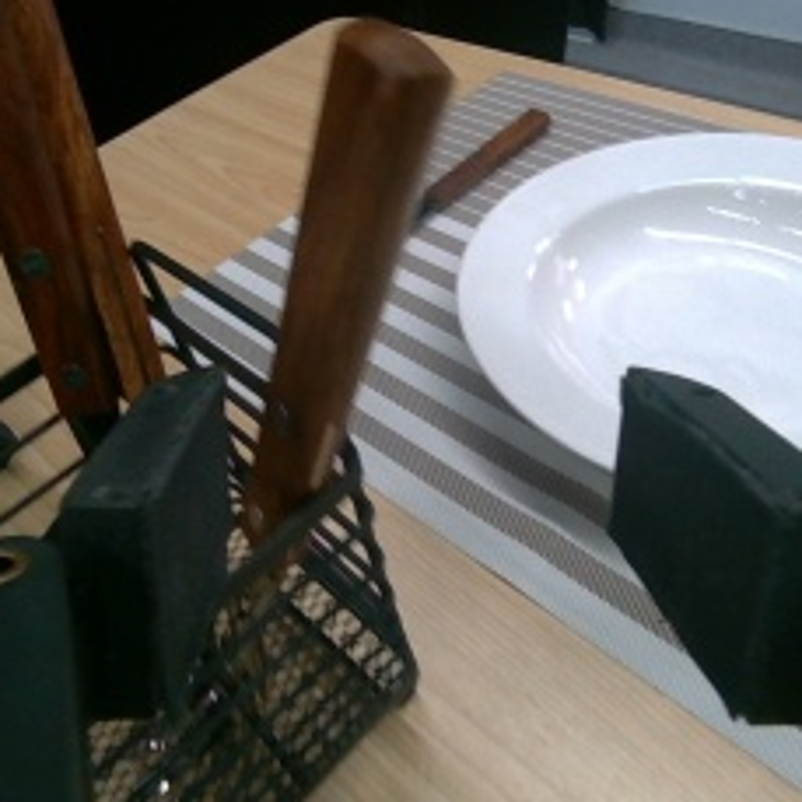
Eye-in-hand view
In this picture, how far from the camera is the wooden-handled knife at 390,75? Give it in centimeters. I'd say 8.5 cm.
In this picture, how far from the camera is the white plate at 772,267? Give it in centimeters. I'd say 32.5 cm.
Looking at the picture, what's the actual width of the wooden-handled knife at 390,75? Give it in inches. roughly 0.5 in
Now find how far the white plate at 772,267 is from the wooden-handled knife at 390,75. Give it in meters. Approximately 0.297 m.
